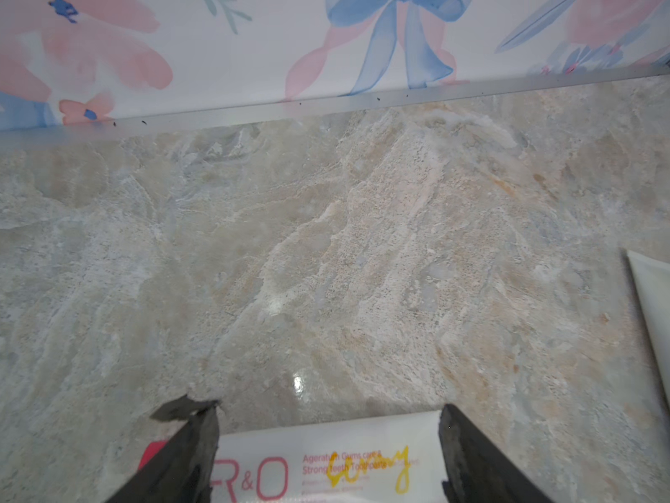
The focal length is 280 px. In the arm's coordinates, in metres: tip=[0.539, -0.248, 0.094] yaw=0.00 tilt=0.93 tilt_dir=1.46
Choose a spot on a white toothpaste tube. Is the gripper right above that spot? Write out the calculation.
White toothpaste tube: at (325, 463)
Going straight down, the gripper lands at: (313, 405)
Gap right in the picture ~ 0.006 m
Gap up in the picture ~ -0.025 m
Picture right, in the arm's axes = (cos(yaw), sin(yaw)) = (cos(0.00), sin(0.00)) = (1.000, 0.000)
Picture up, in the arm's axes = (-sin(yaw), cos(yaw)) = (0.000, 1.000)
Move = gap right * picture right + gap up * picture up = 0.006 * (1.000, 0.000) + (-0.025) * (0.000, 1.000) = (0.006, -0.025) m
New position = tip + move = (0.539, -0.248) + (0.006, -0.025) = (0.545, -0.273) m
Distance to move = sqrt(0.006**2 + (-0.025)**2) = 0.026 m
Lined up (within 0.02 m)? 0.026 >= 0.02, so no
